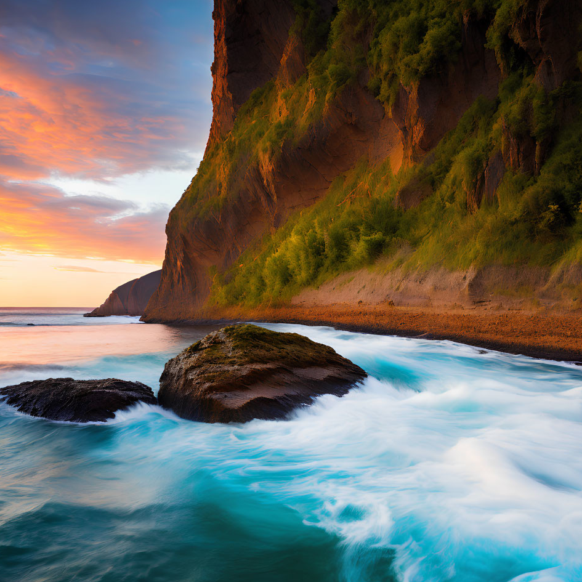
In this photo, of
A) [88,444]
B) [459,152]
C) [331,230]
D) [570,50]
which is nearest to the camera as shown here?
[88,444]

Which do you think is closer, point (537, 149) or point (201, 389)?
point (201, 389)

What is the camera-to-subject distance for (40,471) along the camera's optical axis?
3950mm

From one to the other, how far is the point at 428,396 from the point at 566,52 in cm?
1186

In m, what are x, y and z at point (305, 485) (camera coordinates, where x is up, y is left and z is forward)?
(-1.80, -0.13, 3.65)

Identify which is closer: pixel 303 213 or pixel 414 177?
pixel 414 177

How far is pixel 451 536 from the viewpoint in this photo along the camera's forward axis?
2779 mm

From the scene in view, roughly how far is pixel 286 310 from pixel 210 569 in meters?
18.2

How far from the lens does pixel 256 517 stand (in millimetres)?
3164

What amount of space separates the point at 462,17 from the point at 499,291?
11.3 m

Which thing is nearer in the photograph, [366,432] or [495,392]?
[366,432]

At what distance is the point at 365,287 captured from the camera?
53.2 feet

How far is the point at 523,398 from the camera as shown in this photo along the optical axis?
20.0ft

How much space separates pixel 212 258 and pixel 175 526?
101ft

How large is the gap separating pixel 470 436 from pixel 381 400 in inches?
65.4

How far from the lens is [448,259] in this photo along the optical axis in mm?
13076

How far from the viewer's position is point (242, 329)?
6605 millimetres

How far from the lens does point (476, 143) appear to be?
44.9 ft

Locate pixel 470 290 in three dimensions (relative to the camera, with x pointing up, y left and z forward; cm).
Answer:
(3, -535, 1157)

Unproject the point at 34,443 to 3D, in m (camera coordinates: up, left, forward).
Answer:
(-1.80, 3.04, 4.67)

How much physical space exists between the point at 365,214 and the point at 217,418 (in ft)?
47.5

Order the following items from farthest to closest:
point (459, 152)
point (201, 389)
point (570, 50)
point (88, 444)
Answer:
point (459, 152) > point (570, 50) > point (201, 389) > point (88, 444)

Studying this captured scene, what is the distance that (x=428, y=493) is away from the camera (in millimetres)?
3342
